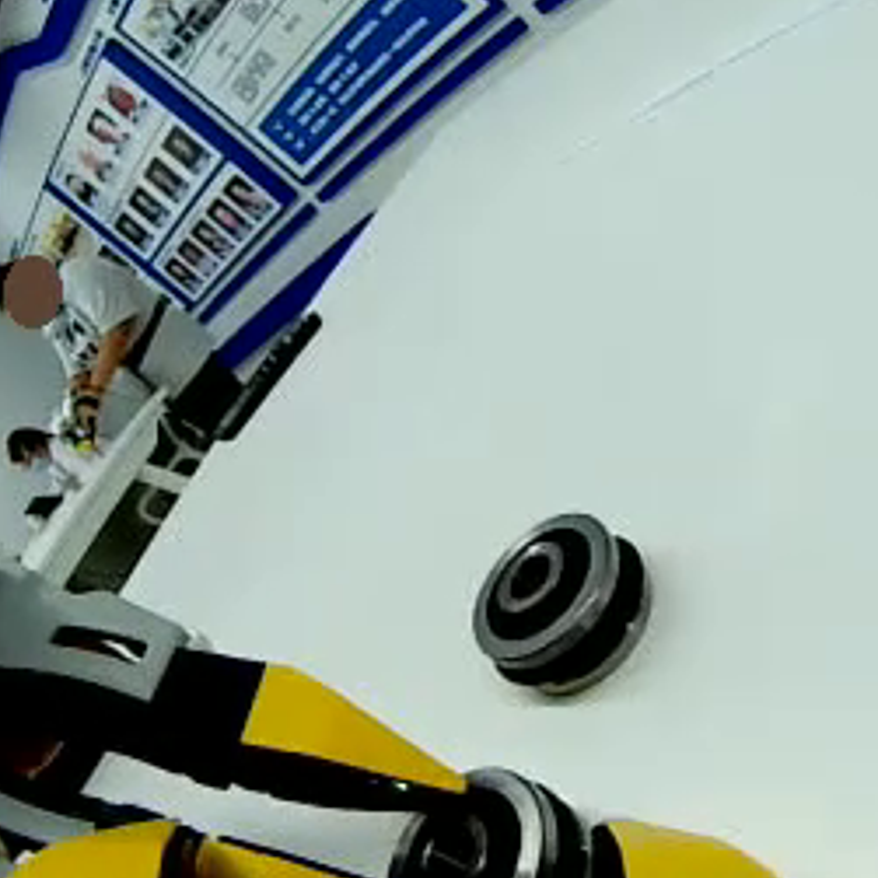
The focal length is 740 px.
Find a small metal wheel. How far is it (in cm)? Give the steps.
Pixel: (561, 613)
Endpoints: (500, 671), (628, 542)
Apparent size = √((628 - 500)² + (671 - 542)²) = 182 px
True size ≈ 4.1 cm
Distance from the camera = focal length × true size / apparent size = 740 × 4.1 / 182 = 16.7 cm
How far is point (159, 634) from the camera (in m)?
0.160
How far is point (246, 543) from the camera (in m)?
0.440
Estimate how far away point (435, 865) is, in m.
0.133
